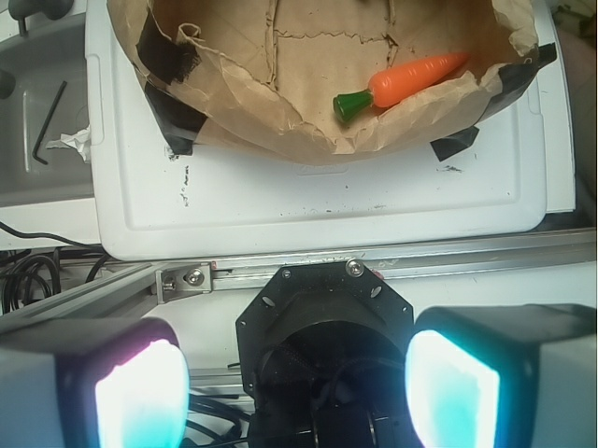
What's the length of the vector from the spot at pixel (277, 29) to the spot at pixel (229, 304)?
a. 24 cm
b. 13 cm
a
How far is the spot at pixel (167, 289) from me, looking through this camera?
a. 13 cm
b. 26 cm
b
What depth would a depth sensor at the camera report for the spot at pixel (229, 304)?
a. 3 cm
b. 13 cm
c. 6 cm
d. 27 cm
d
